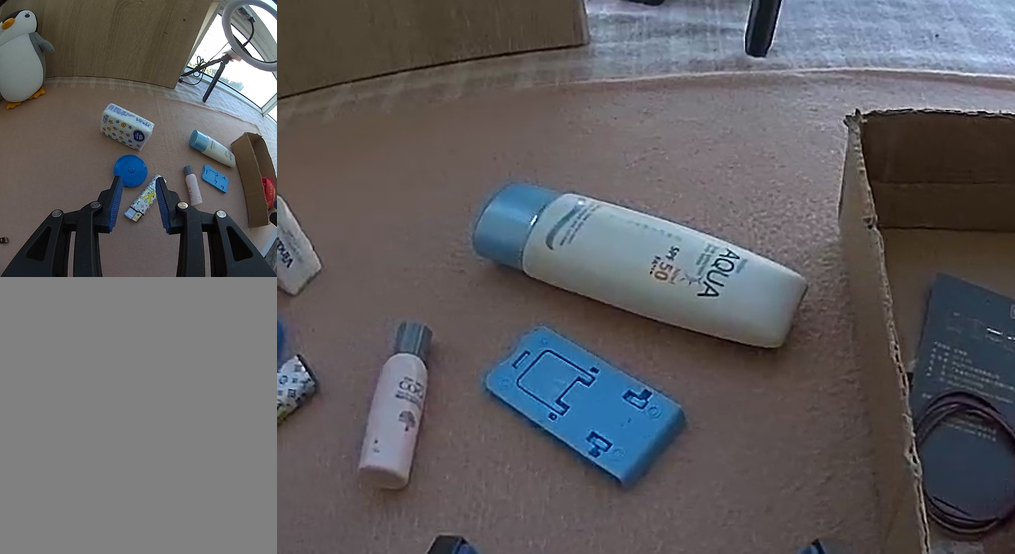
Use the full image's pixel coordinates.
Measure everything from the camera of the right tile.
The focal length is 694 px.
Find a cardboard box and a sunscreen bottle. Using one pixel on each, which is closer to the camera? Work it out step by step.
Cardboard box: at (879, 313), depth ≈ 20.8 cm
Sunscreen bottle: at (640, 261), depth ≈ 27.1 cm
Comparison: 20.8 < 27.1
Closer to the camera: cardboard box
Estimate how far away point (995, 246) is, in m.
0.280
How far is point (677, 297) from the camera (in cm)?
26.5
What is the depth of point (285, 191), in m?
0.379
